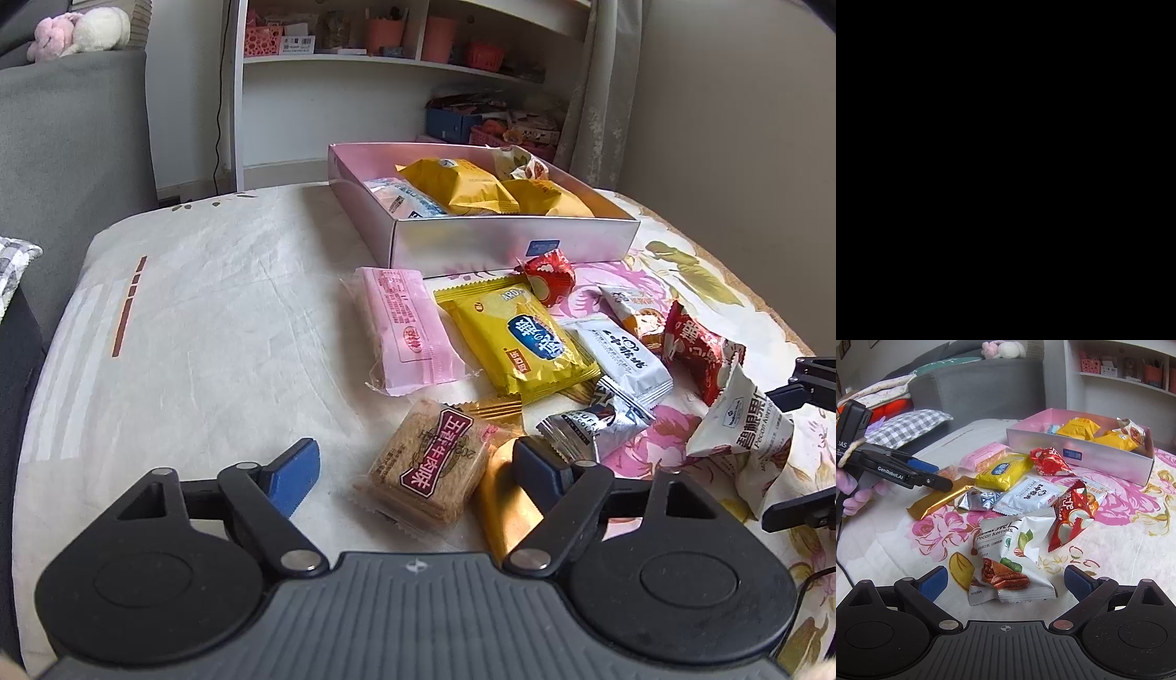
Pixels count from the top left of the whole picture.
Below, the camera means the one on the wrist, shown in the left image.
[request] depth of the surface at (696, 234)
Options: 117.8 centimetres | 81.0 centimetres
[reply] 81.0 centimetres
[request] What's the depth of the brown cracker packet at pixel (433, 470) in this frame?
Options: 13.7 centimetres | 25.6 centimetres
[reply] 13.7 centimetres
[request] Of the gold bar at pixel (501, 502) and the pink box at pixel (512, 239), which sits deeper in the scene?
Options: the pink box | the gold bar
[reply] the pink box
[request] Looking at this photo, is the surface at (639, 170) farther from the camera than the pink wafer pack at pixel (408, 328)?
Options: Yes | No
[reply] Yes
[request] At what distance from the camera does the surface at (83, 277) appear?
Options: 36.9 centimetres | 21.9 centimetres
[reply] 21.9 centimetres
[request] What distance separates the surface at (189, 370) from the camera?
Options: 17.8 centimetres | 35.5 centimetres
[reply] 17.8 centimetres
